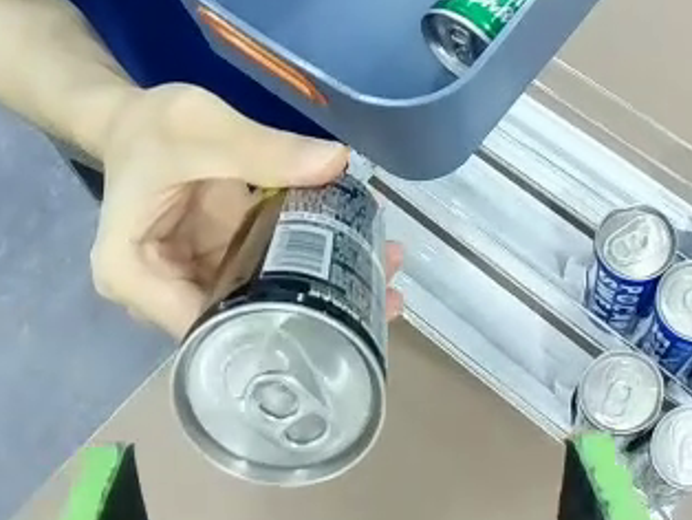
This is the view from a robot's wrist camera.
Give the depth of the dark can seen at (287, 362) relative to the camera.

Looking through the camera, the dark can seen at (287, 362) is about 0.187 m away.

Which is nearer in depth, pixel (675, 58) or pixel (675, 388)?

Checking pixel (675, 58) against pixel (675, 388), the one with less depth is pixel (675, 388).

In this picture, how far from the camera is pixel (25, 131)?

From where the picture was taken, pixel (25, 131) is about 1.948 m away.

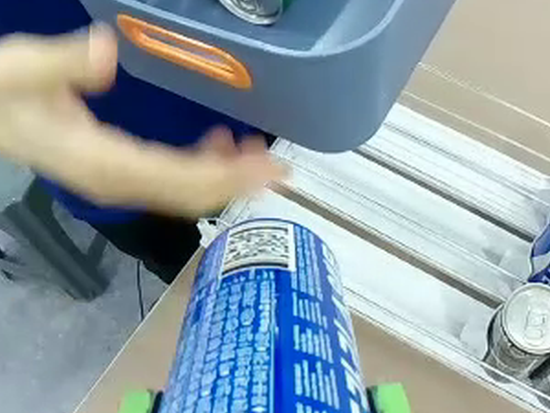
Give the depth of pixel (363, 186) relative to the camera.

Looking through the camera, pixel (363, 186) is about 0.635 m away.

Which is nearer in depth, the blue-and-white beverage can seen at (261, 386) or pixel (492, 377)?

Checking the blue-and-white beverage can seen at (261, 386) against pixel (492, 377), the one with less depth is the blue-and-white beverage can seen at (261, 386).

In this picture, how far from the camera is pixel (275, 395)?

From where the picture was taken, pixel (275, 395) is about 0.118 m away.

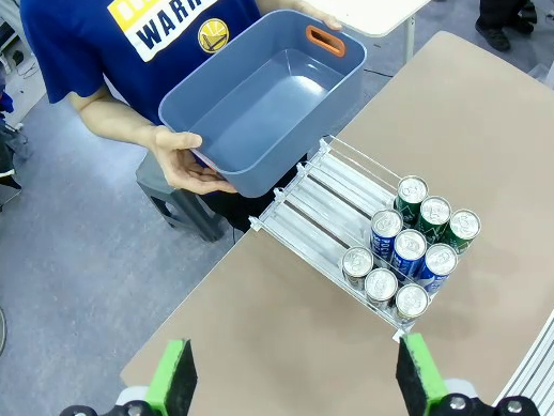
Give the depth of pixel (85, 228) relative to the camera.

Looking through the camera, pixel (85, 228) is about 2.024 m away.

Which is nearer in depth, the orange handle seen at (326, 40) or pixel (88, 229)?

Checking the orange handle seen at (326, 40) against pixel (88, 229), the one with less depth is the orange handle seen at (326, 40).

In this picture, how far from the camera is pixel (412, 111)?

From where the picture was taken, pixel (412, 111) is about 0.835 m away.

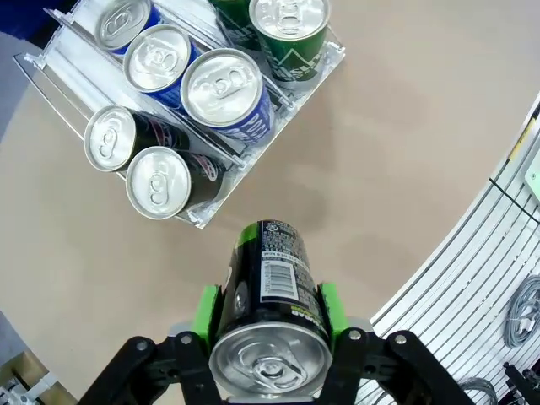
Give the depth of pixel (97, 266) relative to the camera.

Looking through the camera, pixel (97, 266) is about 0.358 m away.

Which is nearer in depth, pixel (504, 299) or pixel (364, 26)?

Checking pixel (504, 299) against pixel (364, 26), the one with less depth is pixel (364, 26).

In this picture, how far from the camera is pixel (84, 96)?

From where the picture was taken, pixel (84, 96) is about 0.331 m away.

